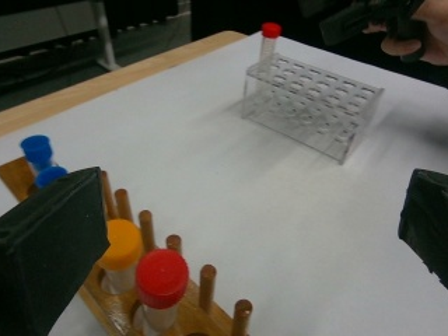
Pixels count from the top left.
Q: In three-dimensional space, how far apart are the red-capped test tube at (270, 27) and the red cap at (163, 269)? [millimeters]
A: 322 millimeters.
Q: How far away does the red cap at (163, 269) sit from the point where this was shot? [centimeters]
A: 11.8 centimeters.
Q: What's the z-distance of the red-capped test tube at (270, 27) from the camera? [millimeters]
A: 354 millimeters.
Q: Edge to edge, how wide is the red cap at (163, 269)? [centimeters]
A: 1.9 centimeters.
